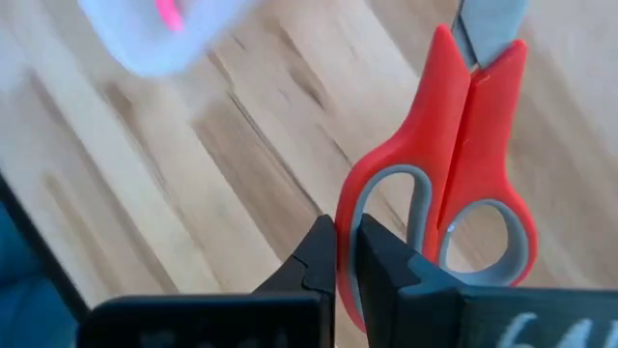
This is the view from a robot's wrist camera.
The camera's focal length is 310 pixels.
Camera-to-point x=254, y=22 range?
approximately 184mm

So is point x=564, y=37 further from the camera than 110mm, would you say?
yep

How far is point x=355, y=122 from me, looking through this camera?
approximately 177mm

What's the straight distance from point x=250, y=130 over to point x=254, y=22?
approximately 63mm

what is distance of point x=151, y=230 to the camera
approximately 228mm

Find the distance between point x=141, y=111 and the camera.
approximately 214mm

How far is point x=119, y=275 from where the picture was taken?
approximately 244mm

